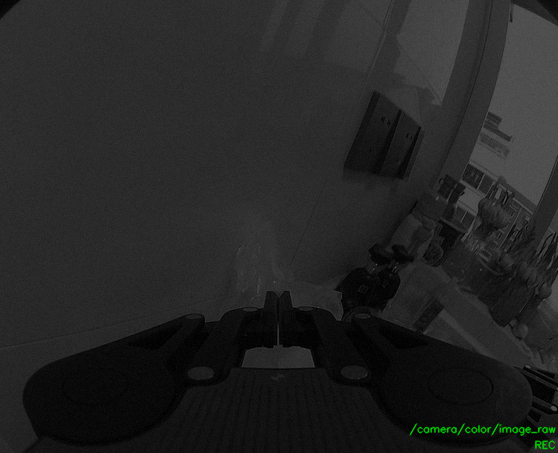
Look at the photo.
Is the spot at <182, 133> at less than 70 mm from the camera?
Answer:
No.
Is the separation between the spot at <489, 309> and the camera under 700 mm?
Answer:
Yes.
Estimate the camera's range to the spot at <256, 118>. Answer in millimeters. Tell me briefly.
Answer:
About 155 mm from the camera.
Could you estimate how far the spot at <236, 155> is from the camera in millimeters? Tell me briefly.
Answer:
Around 163 mm.
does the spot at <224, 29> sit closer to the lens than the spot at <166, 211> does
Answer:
Yes.
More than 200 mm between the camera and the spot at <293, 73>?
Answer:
No.
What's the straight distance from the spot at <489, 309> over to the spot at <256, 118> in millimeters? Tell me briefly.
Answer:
567 mm or so.
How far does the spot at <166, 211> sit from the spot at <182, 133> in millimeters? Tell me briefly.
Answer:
Roughly 50 mm.
